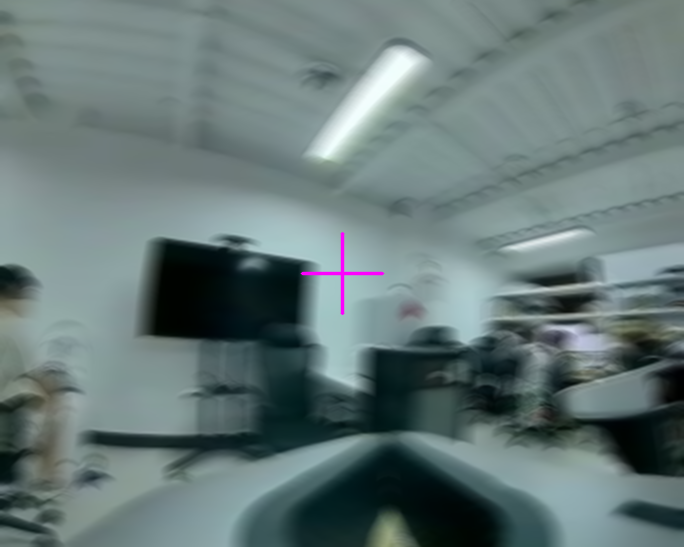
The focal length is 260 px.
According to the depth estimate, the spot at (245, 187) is 4.16 metres from the camera.
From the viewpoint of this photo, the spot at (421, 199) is 5.58 metres away.
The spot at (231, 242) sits 3.25 metres from the camera.
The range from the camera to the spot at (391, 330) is 3.82 metres.
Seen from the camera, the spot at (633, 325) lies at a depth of 3.29 metres.
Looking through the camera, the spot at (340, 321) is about 4.45 metres away.
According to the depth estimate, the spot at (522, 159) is 3.61 metres from the camera.
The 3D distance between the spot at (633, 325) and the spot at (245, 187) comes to 7.84 metres.
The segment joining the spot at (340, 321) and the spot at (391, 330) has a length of 1.00 metres.
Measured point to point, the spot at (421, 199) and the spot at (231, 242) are 4.07 metres apart.
